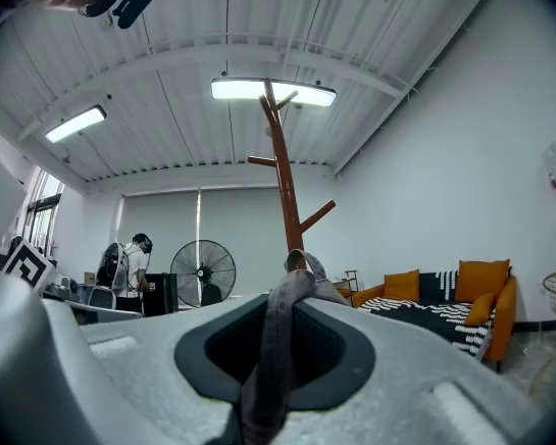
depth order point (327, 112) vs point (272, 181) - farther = Point (272, 181)
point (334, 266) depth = 2.45 m
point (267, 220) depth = 2.76 m
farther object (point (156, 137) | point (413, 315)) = Point (156, 137)
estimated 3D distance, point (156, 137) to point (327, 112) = 2.46 m
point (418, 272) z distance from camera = 1.37 m
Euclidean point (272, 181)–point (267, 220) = 0.73 m
